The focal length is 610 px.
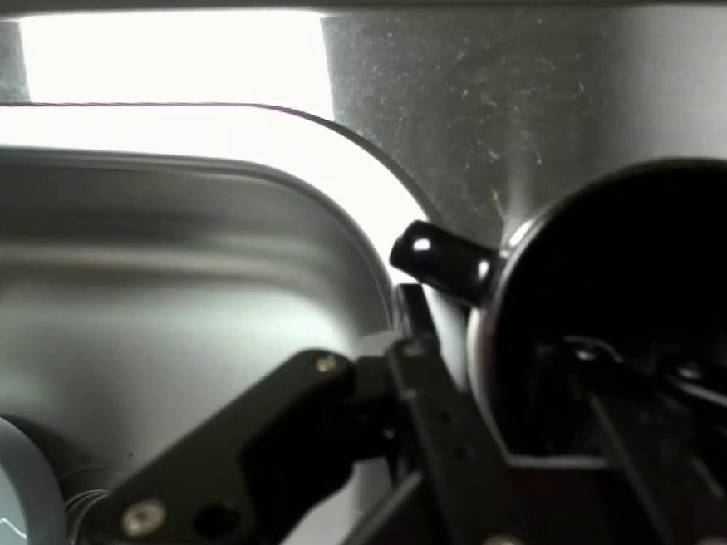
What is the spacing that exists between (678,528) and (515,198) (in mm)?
181

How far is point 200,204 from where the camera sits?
0.365 meters

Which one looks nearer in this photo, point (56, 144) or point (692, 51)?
point (692, 51)

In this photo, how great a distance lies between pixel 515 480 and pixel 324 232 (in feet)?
0.868

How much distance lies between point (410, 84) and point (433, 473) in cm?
19.8

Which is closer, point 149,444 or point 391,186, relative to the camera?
point 391,186

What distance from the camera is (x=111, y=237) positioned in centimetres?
39.5

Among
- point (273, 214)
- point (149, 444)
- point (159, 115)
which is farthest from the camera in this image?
point (149, 444)

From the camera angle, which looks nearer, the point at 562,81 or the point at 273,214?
the point at 562,81

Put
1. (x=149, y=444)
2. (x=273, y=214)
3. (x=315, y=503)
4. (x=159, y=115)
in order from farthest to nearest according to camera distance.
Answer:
(x=149, y=444) > (x=273, y=214) > (x=159, y=115) > (x=315, y=503)

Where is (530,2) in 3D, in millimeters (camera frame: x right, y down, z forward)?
(67, -109, 250)

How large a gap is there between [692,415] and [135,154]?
232 mm

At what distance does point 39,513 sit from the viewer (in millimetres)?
353

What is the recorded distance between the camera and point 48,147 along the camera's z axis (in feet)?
0.885

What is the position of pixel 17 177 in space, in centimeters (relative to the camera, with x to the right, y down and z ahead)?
(-21.1, -5.8, 36.4)

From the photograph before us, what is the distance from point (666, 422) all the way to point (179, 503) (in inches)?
3.00

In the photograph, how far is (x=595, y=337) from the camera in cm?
18.5

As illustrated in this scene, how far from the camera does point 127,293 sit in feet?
1.325

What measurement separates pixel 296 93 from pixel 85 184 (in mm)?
177

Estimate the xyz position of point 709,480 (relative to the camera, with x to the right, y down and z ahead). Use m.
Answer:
(0.047, 0.029, 0.086)

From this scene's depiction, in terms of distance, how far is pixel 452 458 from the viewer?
0.089 m

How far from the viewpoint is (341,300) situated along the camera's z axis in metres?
0.369

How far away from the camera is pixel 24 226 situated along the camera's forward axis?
0.399 m
